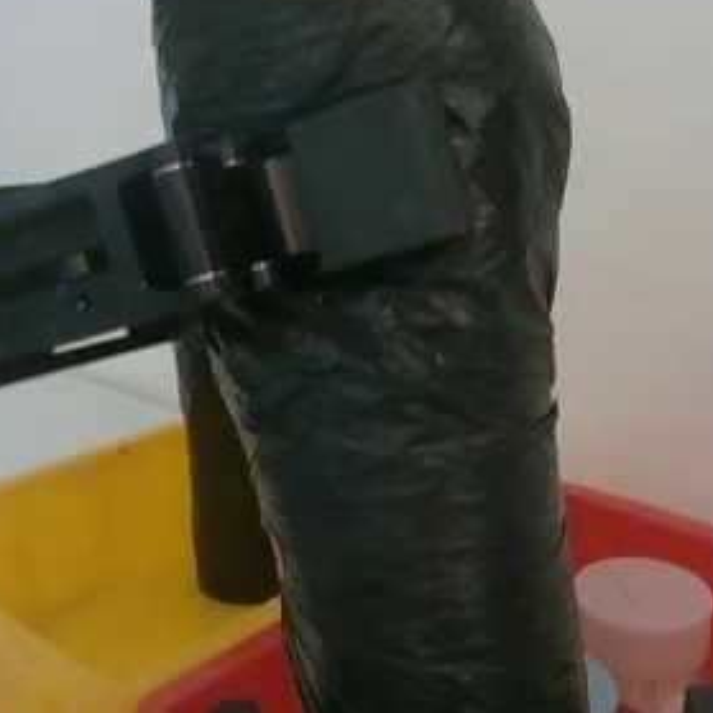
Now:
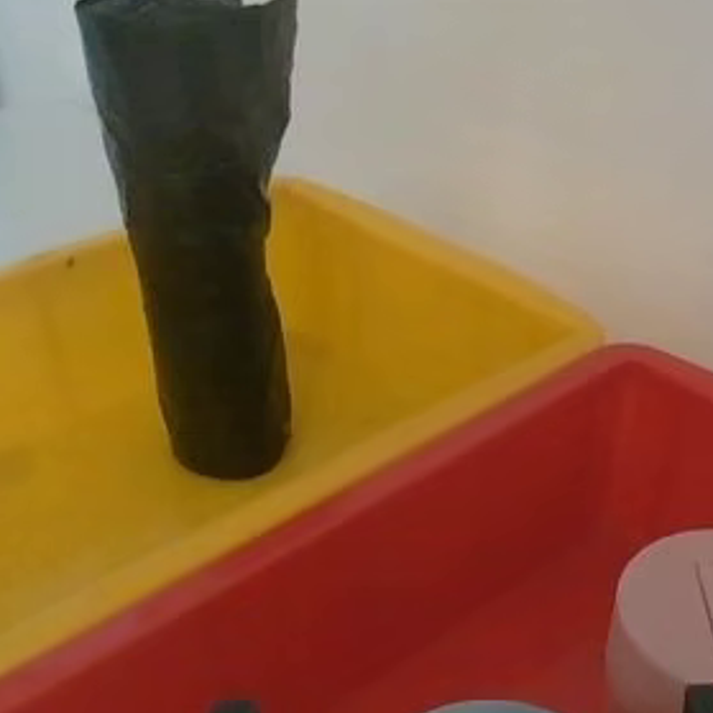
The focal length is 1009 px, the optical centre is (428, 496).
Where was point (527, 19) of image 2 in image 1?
hidden
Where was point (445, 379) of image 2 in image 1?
hidden
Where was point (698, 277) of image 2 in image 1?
[571, 441]
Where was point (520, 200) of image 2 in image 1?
hidden
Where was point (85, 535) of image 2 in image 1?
[145, 647]
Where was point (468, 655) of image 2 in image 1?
hidden
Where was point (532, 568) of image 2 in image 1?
hidden
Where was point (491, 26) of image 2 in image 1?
hidden
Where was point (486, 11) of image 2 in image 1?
hidden
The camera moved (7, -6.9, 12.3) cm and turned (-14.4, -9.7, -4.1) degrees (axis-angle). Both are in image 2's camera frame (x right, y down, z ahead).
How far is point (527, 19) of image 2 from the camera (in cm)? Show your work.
Match in image 1: hidden, so can't triangulate
Depth ≈ 36.8 cm
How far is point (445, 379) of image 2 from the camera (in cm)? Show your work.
Match in image 1: hidden, so can't triangulate
Depth ≈ 38.5 cm
